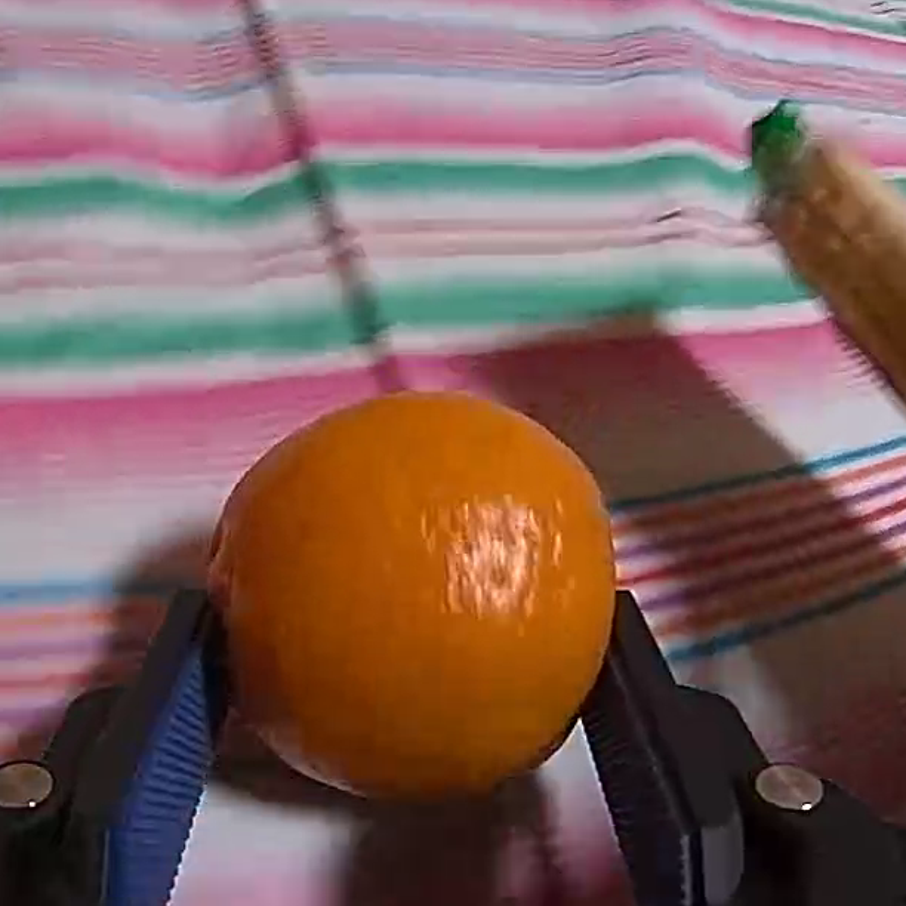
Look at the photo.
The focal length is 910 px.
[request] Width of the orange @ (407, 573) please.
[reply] approximately 4.5 centimeters
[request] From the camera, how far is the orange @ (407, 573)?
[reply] approximately 9.3 centimeters
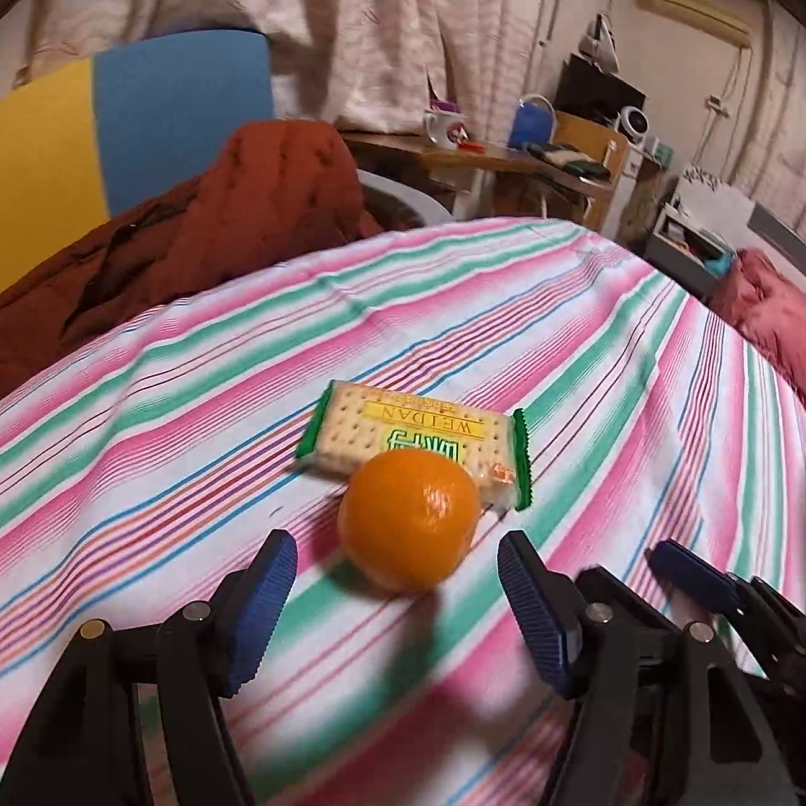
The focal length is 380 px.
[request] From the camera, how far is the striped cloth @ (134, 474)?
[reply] approximately 15.0 centimeters
